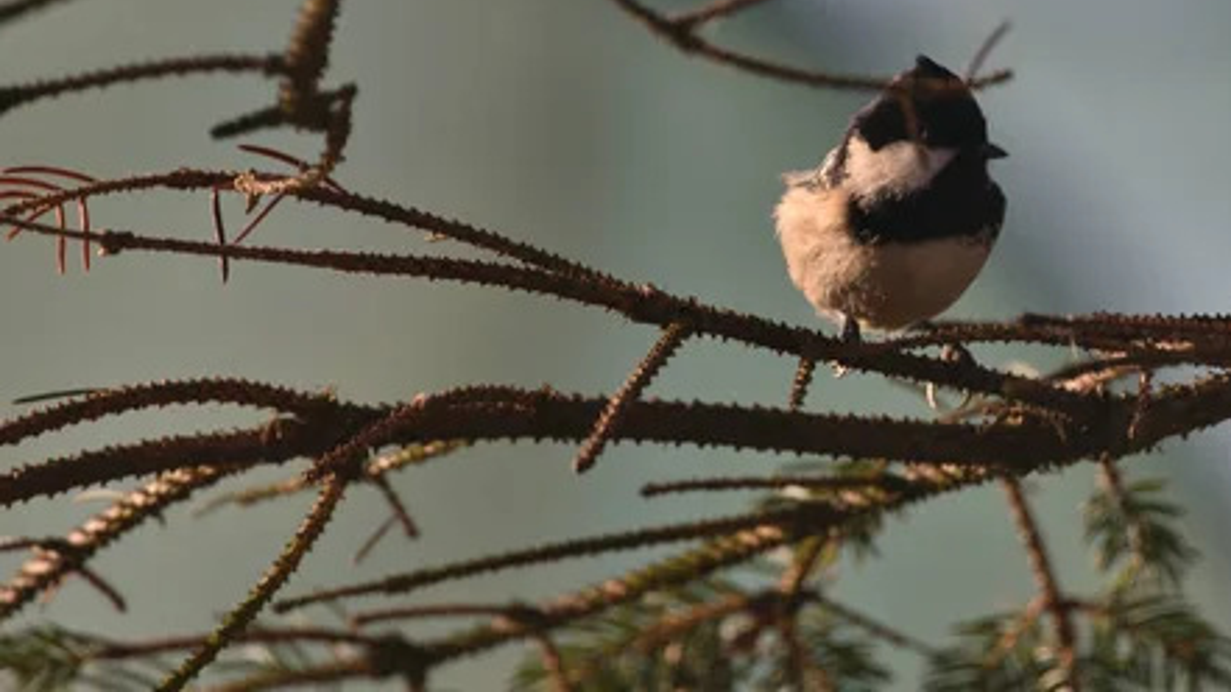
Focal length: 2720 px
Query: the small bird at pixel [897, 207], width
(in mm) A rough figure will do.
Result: 54 mm
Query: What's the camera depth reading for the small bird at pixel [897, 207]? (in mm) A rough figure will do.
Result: 670 mm
